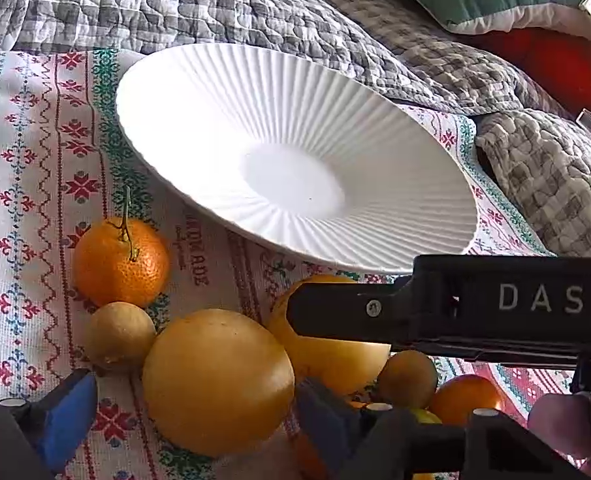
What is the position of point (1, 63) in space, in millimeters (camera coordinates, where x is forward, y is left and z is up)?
(257, 182, 118)

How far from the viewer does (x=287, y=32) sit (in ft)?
1.256

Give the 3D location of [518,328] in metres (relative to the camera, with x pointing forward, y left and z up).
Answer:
(0.098, -0.050, -0.018)

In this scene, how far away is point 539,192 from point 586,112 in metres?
0.187

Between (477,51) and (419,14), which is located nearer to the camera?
(477,51)

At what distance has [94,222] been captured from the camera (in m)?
0.205

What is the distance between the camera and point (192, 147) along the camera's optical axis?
252mm

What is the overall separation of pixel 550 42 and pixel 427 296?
0.635 m

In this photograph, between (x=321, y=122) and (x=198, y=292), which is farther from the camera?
(x=321, y=122)

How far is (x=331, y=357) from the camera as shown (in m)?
0.177

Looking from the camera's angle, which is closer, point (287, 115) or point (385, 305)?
point (385, 305)

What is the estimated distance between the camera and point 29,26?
284mm

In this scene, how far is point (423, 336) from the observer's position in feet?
0.366

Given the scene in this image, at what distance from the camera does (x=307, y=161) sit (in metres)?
0.308

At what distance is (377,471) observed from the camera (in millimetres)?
77

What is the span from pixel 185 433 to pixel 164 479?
20 mm

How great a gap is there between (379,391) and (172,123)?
0.171m
